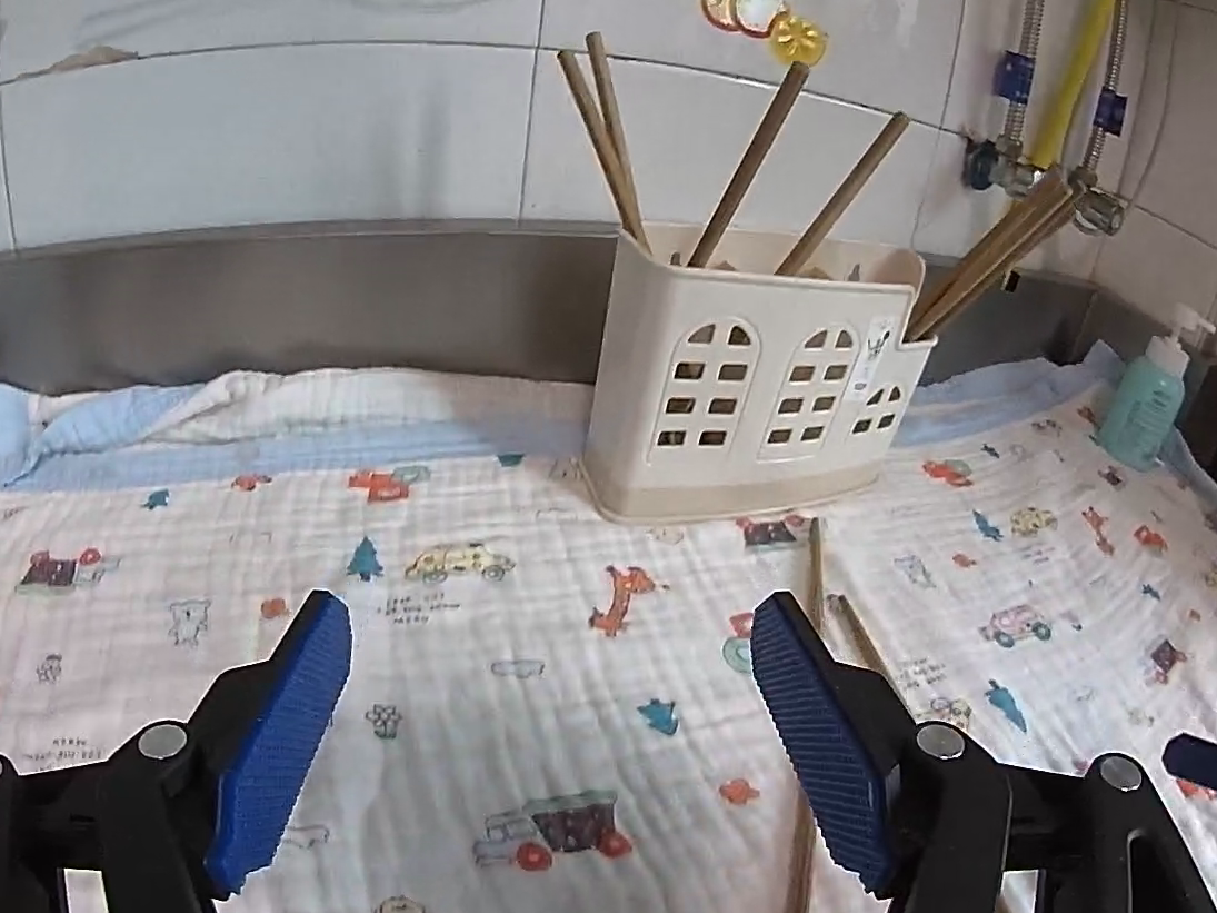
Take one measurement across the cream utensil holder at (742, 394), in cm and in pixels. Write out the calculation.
True size ≈ 15.5 cm
Edge pixels: (751, 514), (770, 233)
Size in pixels = √((770 - 751)² + (514 - 233)²) = 282 px
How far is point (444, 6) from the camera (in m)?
0.328
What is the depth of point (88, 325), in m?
0.343
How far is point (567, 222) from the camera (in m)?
0.415
